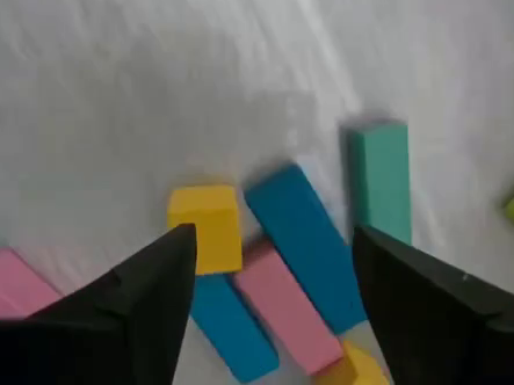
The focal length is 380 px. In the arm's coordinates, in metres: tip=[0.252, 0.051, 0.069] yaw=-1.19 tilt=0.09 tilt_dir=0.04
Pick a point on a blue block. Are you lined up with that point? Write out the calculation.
Blue block: at (283, 201)
Where the gripper would land: (258, 168)
Error right in the picture ≈ 0.012 m
Error up in the picture ≈ -0.013 m
Picture right, in the arm's axes = (cos(yaw), sin(yaw)) = (cos(-1.19), sin(-1.19)) = (0.372, -0.928)
Picture up, in the arm's axes = (-sin(yaw), cos(yaw)) = (0.928, 0.372)
Move = error right × picture right + error up × picture up = 0.012 × (0.372, -0.928) + (-0.013) × (0.928, 0.372) = (-0.008, -0.016) m
New position = tip + move = (0.252, 0.051) + (-0.008, -0.016) = (0.244, 0.035) m
Distance to move = √((-0.008)² + (-0.016)²) = 0.018 m
Lined up (within 0.02 m)? 0.018 < 0.02, so yes
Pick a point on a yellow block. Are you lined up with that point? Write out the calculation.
Yellow block: at (203, 206)
Where the gripper would land: (258, 168)
Error right in the picture ≈ -0.025 m
Error up in the picture ≈ -0.009 m
Picture right, in the arm's axes = (cos(yaw), sin(yaw)) = (cos(-1.19), sin(-1.19)) = (0.372, -0.928)
Picture up, in the arm's axes = (-sin(yaw), cos(yaw)) = (0.928, 0.372)
Move = error right × picture right + error up × picture up = -0.025 × (0.372, -0.928) + (-0.009) × (0.928, 0.372) = (-0.018, 0.020) m
New position = tip + move = (0.252, 0.051) + (-0.018, 0.020) = (0.234, 0.071) m
Distance to move = √((-0.018)² + 0.020²) = 0.027 m
Lined up (within 0.02 m)? 0.027 ≥ 0.02, so no
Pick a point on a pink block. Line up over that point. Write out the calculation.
Pink block: at (266, 282)
Where the gripper would land: (258, 168)
Error right in the picture ≈ 0.004 m
Error up in the picture ≈ -0.055 m
Picture right, in the arm's axes = (cos(yaw), sin(yaw)) = (cos(-1.19), sin(-1.19)) = (0.372, -0.928)
Picture up, in the arm's axes = (-sin(yaw), cos(yaw)) = (0.928, 0.372)
Move = error right × picture right + error up × picture up = 0.004 × (0.372, -0.928) + (-0.055) × (0.928, 0.372) = (-0.050, -0.024) m
New position = tip + move = (0.252, 0.051) + (-0.050, -0.024) = (0.202, 0.027) m
Distance to move = √((-0.050)² + (-0.024)²) = 0.055 m
Lined up before the move (within 0.02 m)? 0.055 ≥ 0.02, so no
